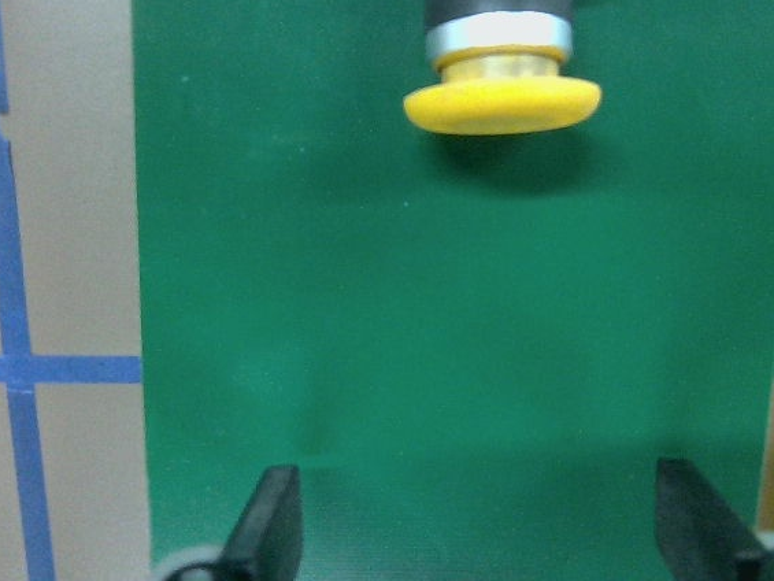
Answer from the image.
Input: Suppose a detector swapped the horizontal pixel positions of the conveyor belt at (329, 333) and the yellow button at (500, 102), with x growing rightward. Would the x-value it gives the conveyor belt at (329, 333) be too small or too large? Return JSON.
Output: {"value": "too large"}
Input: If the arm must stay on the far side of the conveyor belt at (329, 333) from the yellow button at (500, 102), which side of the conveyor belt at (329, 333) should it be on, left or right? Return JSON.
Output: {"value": "left"}
